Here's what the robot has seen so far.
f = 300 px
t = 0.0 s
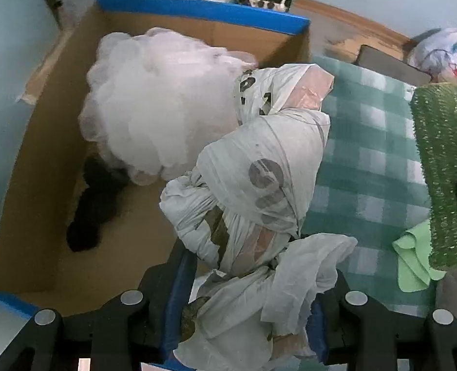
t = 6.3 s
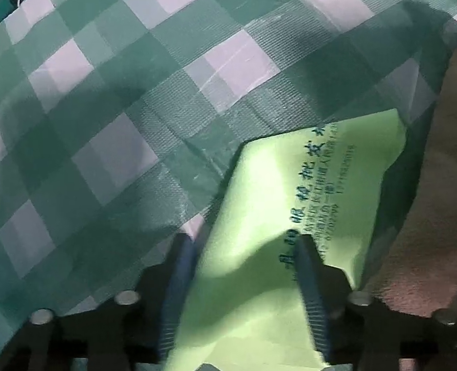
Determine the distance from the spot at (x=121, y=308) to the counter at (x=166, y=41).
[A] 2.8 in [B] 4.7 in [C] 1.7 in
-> [B]
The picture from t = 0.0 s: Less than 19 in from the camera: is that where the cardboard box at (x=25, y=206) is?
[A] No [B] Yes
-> [B]
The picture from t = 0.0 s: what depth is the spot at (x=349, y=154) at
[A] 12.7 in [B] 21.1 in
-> [A]
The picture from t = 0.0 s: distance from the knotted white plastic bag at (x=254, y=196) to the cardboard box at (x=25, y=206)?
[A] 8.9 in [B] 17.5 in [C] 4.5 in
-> [A]
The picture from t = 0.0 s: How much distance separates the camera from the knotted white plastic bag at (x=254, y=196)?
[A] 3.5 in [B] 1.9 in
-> [A]
